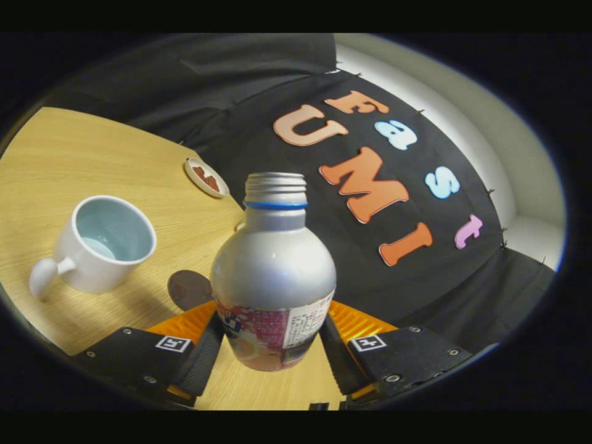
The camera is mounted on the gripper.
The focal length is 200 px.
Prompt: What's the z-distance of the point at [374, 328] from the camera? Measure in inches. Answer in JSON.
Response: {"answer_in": 3.6}

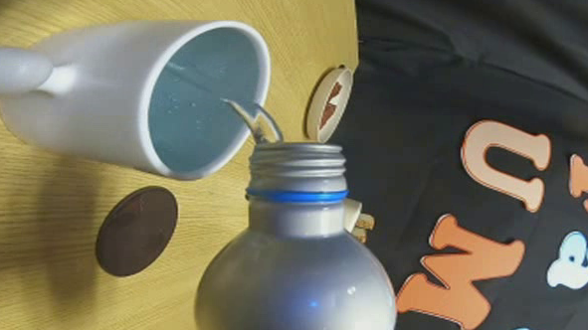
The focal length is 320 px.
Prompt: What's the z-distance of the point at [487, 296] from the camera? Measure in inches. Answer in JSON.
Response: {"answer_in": 28.1}

